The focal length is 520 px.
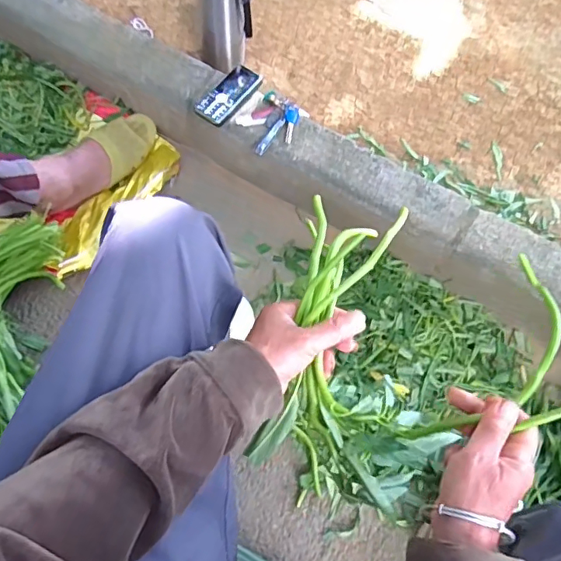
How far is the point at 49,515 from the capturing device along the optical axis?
31.5cm

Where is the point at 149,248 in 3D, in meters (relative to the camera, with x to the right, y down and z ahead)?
(-0.103, -0.025, 0.407)

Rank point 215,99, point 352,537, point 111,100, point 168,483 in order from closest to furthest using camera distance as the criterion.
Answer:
point 168,483
point 352,537
point 215,99
point 111,100

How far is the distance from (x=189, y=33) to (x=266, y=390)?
91.7 cm

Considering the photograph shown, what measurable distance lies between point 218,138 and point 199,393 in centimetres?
64.9

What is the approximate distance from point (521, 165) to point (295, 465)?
0.679 metres

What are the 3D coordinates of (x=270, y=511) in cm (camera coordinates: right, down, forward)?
(-1.5, 35.0, 78.2)

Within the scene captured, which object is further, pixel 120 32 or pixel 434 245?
pixel 120 32

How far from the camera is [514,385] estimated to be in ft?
2.841

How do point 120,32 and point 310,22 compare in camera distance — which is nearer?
point 120,32

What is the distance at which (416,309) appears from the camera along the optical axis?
0.885m

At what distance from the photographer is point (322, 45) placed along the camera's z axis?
3.504 ft

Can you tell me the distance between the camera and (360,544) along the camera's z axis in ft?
2.524

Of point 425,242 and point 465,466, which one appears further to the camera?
point 425,242

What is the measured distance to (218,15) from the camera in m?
0.922

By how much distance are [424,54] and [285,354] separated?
895 mm

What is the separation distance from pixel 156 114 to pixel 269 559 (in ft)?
2.599

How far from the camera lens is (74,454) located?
34.5 cm

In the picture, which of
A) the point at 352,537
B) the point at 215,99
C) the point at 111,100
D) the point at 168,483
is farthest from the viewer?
the point at 111,100

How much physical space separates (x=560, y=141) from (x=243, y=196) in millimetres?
616

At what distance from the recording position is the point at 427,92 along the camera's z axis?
1.022m

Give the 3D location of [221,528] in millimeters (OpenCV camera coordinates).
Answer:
(-49, 206, 428)

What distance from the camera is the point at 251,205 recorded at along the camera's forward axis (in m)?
0.957
